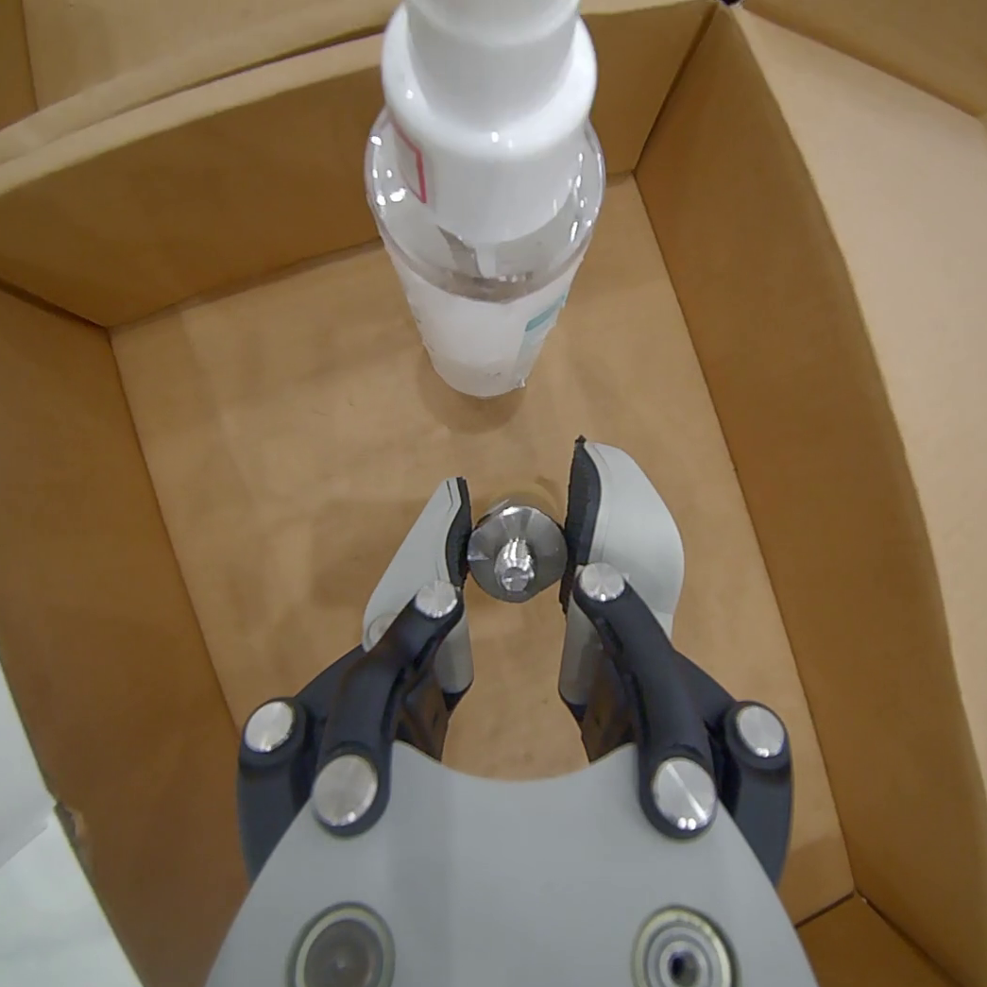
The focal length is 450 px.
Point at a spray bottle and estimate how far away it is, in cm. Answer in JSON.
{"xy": [485, 164], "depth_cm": 5.4}
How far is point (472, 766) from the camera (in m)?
0.161
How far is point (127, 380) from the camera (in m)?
0.155
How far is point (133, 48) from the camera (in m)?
0.156
